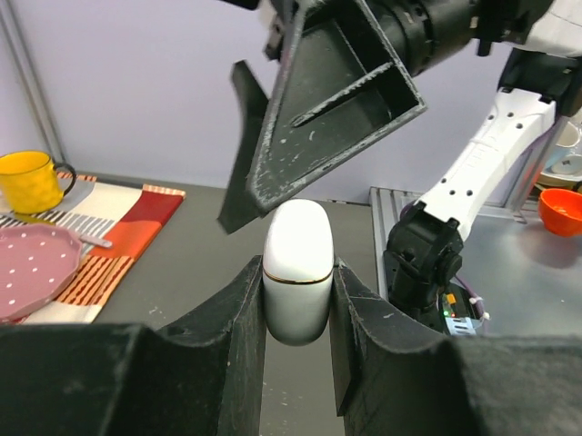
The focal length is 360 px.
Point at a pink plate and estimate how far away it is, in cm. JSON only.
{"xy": [39, 253], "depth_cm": 53.7}
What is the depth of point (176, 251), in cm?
58.1
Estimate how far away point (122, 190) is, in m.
0.69
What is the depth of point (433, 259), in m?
0.42
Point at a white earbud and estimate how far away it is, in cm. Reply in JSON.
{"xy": [297, 258], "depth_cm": 10.6}
